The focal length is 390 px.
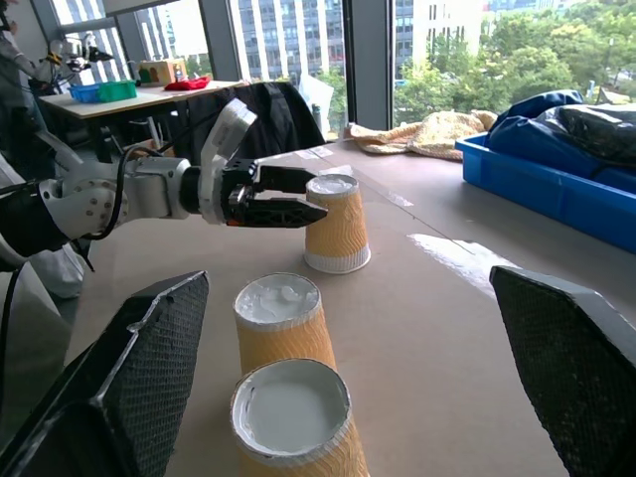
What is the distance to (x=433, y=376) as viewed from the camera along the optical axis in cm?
27.8

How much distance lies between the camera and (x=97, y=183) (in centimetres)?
35.9

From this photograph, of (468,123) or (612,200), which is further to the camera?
(468,123)

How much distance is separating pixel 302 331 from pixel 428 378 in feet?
0.36

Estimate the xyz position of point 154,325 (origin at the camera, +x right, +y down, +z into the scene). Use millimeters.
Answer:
(-29, 16, 73)

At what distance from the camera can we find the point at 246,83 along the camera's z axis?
1.20 m

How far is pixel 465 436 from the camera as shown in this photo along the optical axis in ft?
0.77

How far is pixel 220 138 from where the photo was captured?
359 mm

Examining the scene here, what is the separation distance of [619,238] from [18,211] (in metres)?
0.57

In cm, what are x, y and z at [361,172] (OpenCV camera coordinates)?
(8.1, -11.1, 65.2)

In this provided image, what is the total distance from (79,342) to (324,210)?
24.4cm

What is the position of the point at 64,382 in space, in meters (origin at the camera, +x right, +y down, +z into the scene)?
(-0.038, 0.022, 0.060)

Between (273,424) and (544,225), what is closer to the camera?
(273,424)

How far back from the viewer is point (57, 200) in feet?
1.15

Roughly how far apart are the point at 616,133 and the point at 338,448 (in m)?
0.45

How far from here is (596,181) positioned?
412 millimetres

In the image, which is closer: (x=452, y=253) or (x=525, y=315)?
(x=525, y=315)

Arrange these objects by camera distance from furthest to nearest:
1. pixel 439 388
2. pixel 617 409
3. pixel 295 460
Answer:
1. pixel 439 388
2. pixel 295 460
3. pixel 617 409

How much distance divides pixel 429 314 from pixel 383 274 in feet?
0.23

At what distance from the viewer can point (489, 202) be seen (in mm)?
510

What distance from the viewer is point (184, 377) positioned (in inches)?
3.28

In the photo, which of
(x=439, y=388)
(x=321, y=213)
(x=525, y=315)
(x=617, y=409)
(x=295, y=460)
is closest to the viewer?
(x=617, y=409)

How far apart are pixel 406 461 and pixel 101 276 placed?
362 millimetres
